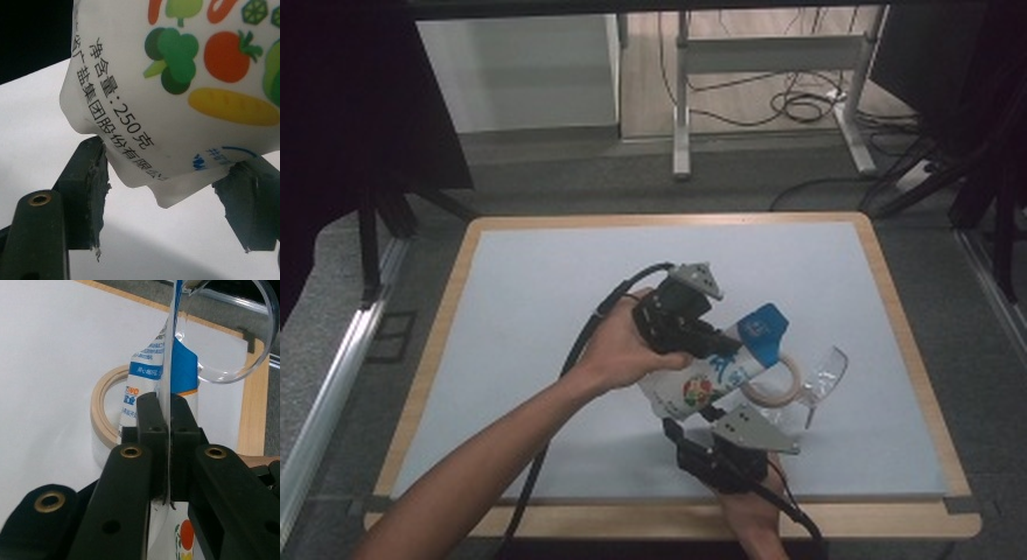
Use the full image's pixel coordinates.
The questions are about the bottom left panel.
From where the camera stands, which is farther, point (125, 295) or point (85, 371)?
point (125, 295)

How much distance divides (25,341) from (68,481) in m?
0.190

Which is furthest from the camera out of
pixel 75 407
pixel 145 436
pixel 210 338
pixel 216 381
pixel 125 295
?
pixel 125 295

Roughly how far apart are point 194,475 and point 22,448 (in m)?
0.229

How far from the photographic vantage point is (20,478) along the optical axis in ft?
0.816

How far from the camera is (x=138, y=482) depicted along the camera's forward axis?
0.214 feet

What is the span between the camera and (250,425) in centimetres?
33.4

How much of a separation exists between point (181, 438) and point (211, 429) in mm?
235

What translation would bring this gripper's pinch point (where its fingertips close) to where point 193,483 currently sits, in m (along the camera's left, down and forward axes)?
(-0.007, 0.019, -0.028)

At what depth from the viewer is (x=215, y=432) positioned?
0.308m

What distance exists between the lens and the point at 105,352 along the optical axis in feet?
1.100

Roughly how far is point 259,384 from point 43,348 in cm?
30.6

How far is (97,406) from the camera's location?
0.193 m

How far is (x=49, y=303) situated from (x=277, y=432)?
1043mm

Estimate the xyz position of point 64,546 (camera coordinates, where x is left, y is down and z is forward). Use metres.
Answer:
(0.016, 0.026, 0.052)

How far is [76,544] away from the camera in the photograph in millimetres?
48

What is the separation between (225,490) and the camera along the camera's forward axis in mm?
61

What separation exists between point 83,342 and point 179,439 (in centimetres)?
28.8

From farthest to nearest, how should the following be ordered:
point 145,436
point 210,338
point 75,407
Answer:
point 210,338
point 75,407
point 145,436

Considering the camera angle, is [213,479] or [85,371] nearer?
[213,479]

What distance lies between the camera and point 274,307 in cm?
14.7

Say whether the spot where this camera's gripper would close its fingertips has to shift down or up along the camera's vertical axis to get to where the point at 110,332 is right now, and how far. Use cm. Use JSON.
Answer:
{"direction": "up", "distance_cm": 12.3}

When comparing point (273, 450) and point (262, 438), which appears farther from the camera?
point (273, 450)

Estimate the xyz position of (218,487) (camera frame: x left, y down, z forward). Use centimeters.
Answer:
(-2.0, 1.7, 6.2)

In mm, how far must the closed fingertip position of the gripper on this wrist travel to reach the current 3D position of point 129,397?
55

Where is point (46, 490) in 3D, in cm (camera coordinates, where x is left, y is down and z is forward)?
(2.4, 1.8, 6.4)

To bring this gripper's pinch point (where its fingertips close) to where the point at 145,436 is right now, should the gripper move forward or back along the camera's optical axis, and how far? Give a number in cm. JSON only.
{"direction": "back", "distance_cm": 2.6}
